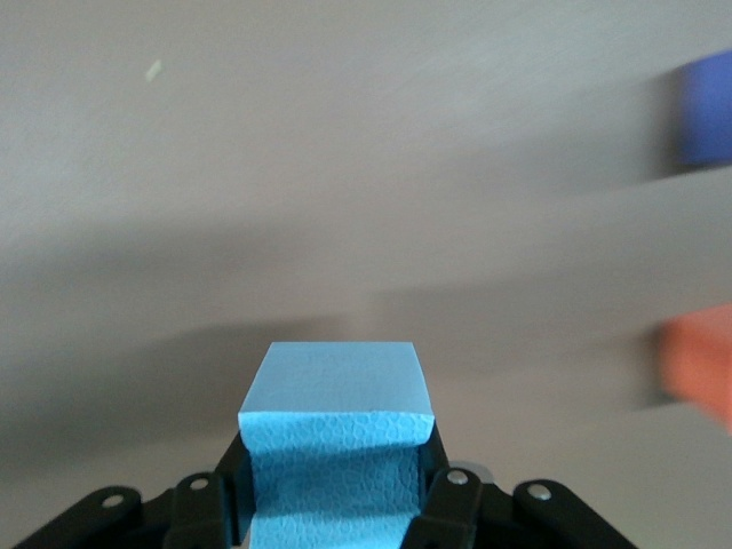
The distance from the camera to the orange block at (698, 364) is 29 cm.
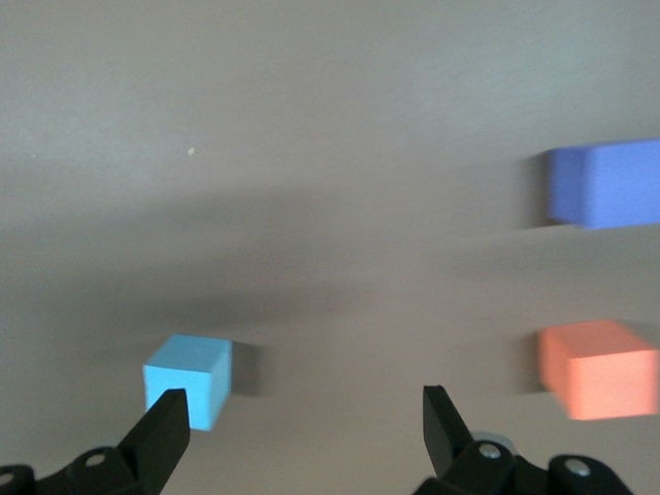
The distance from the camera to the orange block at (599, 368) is 32 cm.
